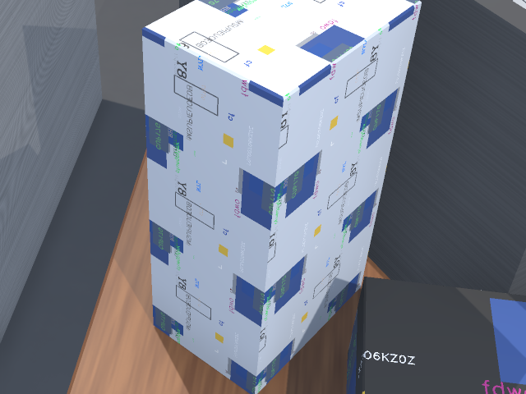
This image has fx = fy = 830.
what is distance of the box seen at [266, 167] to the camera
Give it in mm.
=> approximately 294mm
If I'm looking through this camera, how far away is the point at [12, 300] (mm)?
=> approximately 1367mm
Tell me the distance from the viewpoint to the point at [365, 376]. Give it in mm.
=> approximately 328mm
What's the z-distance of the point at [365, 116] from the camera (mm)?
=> approximately 334mm
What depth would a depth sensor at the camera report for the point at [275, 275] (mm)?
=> approximately 336mm
